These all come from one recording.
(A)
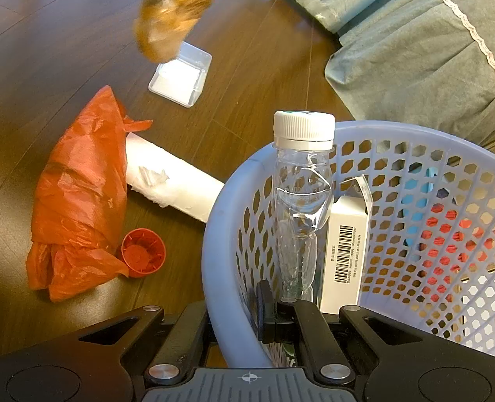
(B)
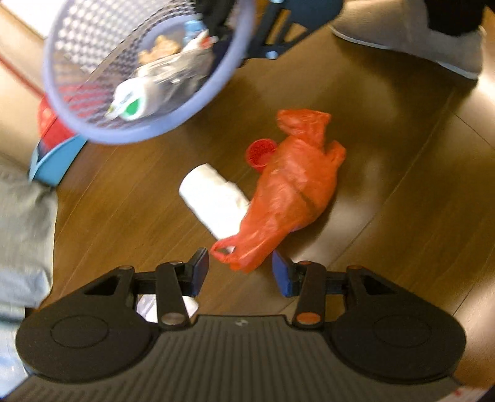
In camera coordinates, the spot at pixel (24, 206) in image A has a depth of 6.6 inches.
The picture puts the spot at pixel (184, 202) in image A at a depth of 10.0 inches.
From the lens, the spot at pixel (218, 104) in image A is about 14.0 inches away.
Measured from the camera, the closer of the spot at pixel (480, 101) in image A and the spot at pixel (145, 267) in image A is the spot at pixel (145, 267) in image A.
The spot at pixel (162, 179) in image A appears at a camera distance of 9.7 inches.
